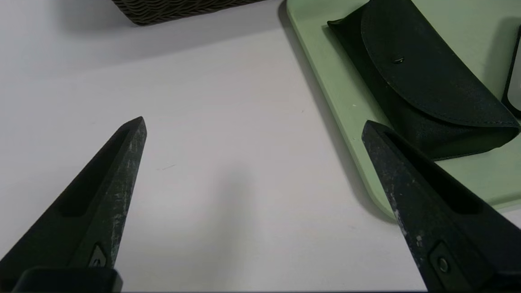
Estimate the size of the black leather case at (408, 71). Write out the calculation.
Actual size ≈ 16.3 cm
Edges: (356, 10), (479, 152)
Size in the image = sqrt((479 - 356)^2 + (152 - 10)^2) = 188 px
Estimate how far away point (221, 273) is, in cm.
20.7
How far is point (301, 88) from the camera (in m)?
0.275
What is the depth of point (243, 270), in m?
0.207
